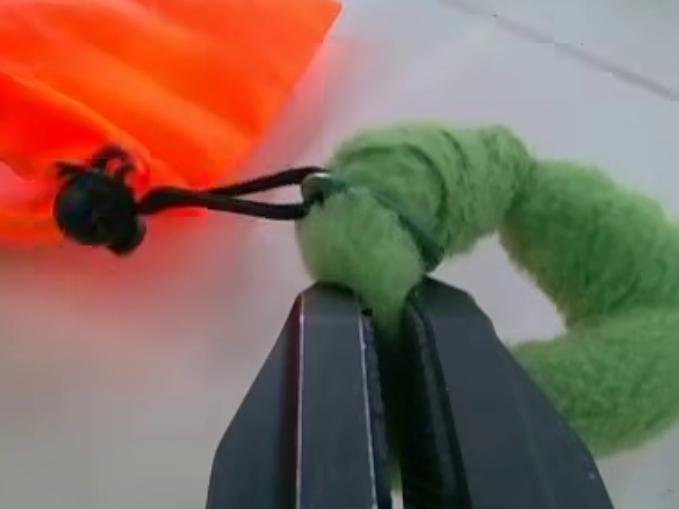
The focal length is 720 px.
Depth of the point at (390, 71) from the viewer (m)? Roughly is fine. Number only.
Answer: 0.29
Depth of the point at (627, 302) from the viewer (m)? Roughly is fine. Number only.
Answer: 0.11
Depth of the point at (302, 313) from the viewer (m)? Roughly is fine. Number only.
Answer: 0.08
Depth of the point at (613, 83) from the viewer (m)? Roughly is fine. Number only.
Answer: 0.28
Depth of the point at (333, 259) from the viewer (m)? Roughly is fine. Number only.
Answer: 0.09
